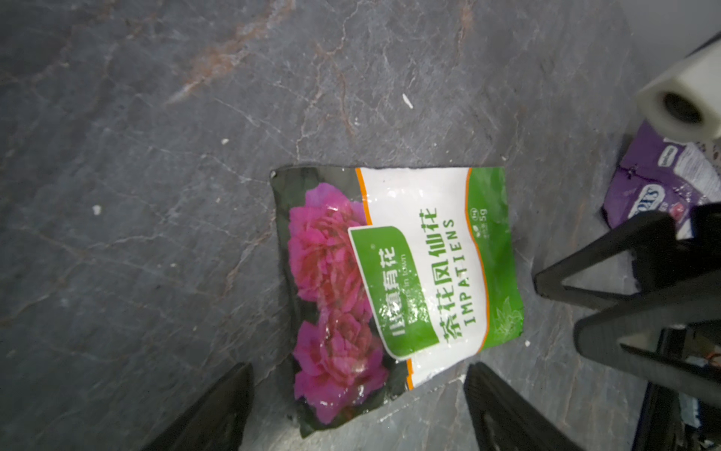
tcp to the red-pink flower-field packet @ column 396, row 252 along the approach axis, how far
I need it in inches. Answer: 1.8 in.
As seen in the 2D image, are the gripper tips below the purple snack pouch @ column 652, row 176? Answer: Yes.
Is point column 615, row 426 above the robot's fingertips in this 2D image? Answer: No.
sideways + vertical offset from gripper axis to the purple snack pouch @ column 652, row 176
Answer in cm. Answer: 27.2 cm right, then 2.4 cm up.
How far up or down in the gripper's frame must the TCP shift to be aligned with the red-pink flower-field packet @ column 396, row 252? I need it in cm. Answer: 2.1 cm up.
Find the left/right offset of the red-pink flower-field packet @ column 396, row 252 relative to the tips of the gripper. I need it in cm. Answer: 1.9 cm right.
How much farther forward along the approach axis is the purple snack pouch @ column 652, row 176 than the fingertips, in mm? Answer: 165 mm.
